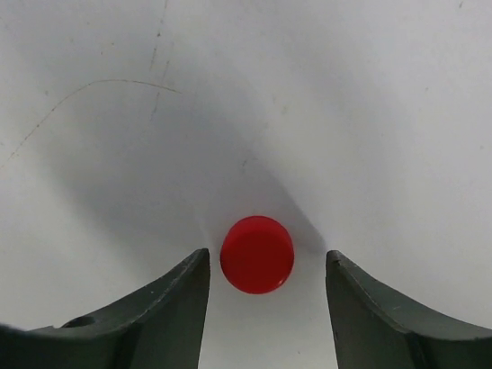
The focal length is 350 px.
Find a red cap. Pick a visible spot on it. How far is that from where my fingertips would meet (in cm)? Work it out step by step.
Where the fingertips would meet: at (267, 258), depth ≈ 14.9 cm
Red cap: at (257, 254), depth ≈ 14.3 cm
Ahead = object depth - fingertip depth = 14.3 - 14.9 = -0.6 cm
Right of the fingertips ≈ -0.4 cm
Down from the fingertips ≈ -0.2 cm
Straight-line distance = √(ahead² + right² + down²) = √((-0.6)² + (-0.4)² + (-0.2)²) = 0.7 cm
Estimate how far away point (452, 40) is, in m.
0.14
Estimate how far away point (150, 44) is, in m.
0.14
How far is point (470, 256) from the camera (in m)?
0.16
